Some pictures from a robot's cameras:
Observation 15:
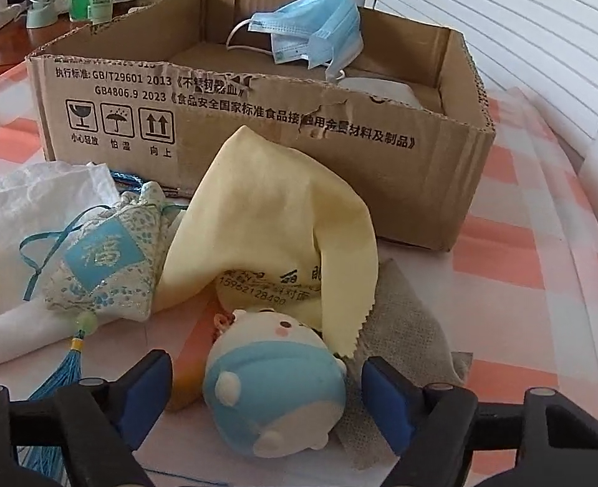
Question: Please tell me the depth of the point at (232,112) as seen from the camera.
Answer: 21.6 centimeters

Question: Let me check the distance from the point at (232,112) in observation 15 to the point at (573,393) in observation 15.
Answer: 21.1 centimeters

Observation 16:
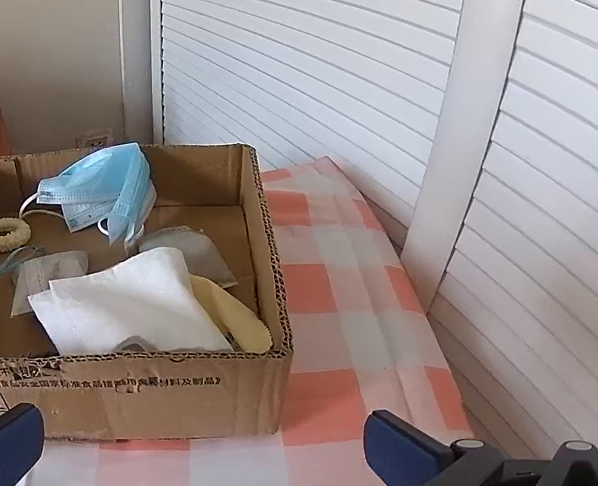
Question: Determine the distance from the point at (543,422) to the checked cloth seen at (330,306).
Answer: 20.6 centimeters

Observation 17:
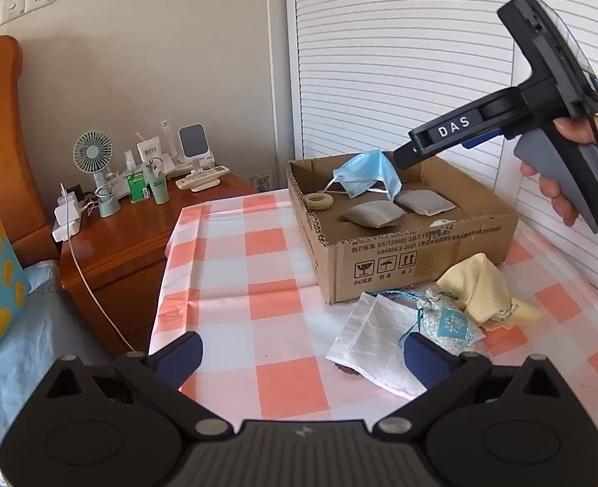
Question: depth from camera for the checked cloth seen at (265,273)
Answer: 37.3 centimeters

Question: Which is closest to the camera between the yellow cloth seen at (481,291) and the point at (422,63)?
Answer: The yellow cloth seen at (481,291)

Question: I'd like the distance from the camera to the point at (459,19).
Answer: 44.7 centimeters

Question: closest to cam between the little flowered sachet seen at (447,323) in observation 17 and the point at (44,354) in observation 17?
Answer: The little flowered sachet seen at (447,323) in observation 17

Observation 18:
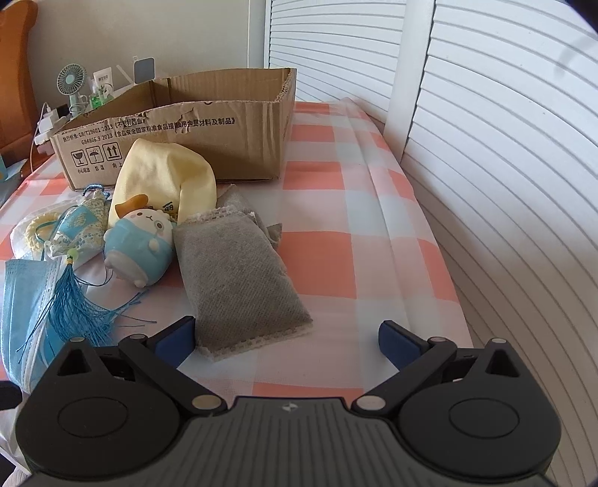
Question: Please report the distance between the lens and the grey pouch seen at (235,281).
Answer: 14.6 centimeters

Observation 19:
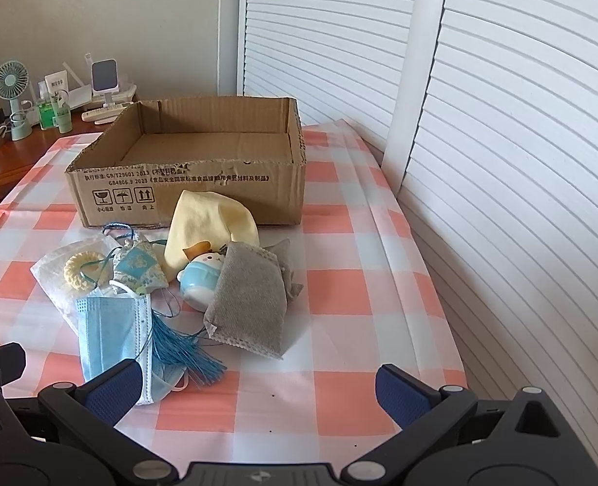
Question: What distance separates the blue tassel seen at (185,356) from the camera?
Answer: 25.1 centimeters

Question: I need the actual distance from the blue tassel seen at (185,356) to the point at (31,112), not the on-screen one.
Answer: 89.7 centimeters

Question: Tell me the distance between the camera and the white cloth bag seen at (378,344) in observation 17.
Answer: 25.5 centimeters

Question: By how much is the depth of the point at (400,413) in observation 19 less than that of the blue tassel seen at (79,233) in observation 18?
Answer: 5.0 centimeters

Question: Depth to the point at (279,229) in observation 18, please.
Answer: 18.8 centimeters

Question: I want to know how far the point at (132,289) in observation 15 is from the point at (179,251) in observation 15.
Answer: 2.4 centimeters

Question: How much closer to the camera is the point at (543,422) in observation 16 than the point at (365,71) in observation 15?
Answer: 6.7 centimeters

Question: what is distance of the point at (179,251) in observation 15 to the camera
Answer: 18.2 centimeters

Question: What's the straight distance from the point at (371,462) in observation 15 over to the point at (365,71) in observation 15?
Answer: 36.8 centimeters

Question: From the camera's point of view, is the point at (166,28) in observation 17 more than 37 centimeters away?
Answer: Yes

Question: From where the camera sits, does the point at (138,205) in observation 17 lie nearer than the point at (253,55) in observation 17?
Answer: Yes

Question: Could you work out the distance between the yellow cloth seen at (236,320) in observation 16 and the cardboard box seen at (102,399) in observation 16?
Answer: 10.2 centimeters

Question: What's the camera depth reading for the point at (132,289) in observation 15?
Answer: 17.3 centimeters

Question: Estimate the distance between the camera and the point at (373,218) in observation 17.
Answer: 37.7 centimeters

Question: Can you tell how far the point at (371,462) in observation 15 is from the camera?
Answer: 15.2 centimeters

